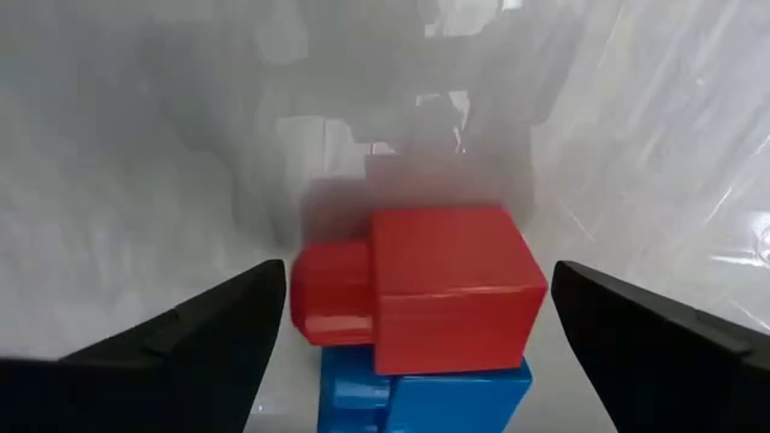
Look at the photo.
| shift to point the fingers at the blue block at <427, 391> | Right: 0.003 m, down: 0.030 m. |
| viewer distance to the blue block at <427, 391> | 0.112 m. |
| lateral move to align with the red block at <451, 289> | Right: 0.006 m. |
